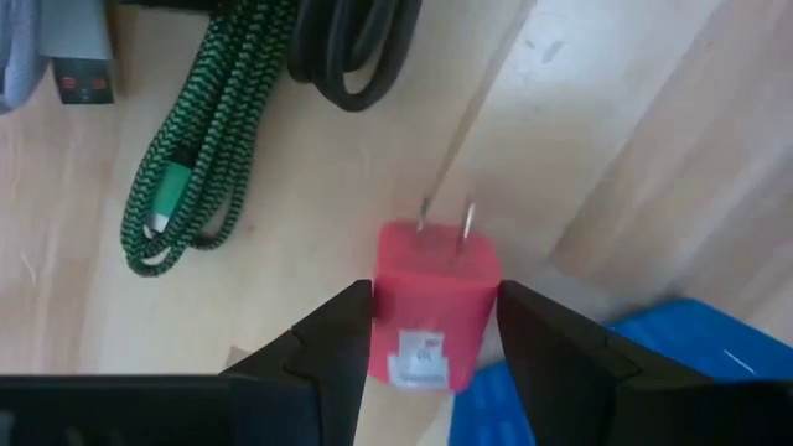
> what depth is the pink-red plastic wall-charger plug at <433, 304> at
3.9 inches
